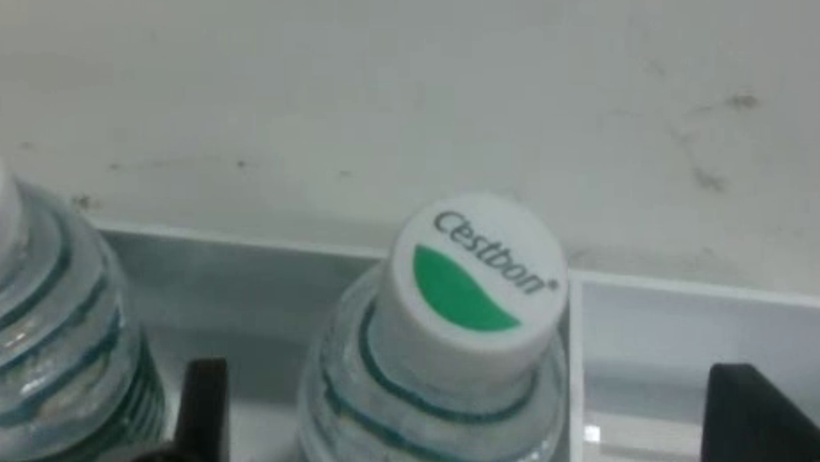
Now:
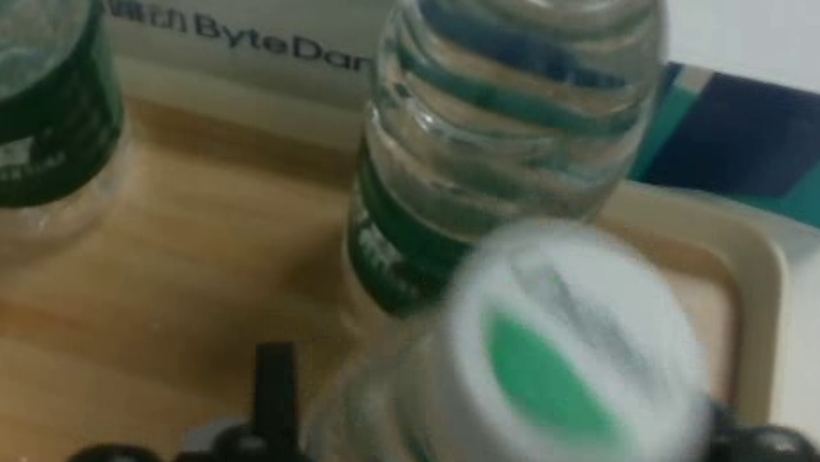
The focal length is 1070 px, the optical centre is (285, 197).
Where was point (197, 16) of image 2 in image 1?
out of view
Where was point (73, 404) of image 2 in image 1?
out of view
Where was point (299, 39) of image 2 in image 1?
out of view
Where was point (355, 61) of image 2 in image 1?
out of view
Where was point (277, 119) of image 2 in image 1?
out of view
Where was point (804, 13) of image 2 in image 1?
out of view
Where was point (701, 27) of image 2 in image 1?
out of view
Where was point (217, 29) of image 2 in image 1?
out of view
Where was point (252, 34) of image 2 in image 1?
out of view
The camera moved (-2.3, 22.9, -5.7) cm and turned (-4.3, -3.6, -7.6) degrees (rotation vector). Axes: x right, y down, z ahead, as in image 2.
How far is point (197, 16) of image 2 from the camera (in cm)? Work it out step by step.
In image 1: out of view, so can't triangulate
Estimated depth ≈ 32.7 cm
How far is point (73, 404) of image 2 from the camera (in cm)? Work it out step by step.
In image 1: out of view, so can't triangulate
Estimated depth ≈ 32.2 cm
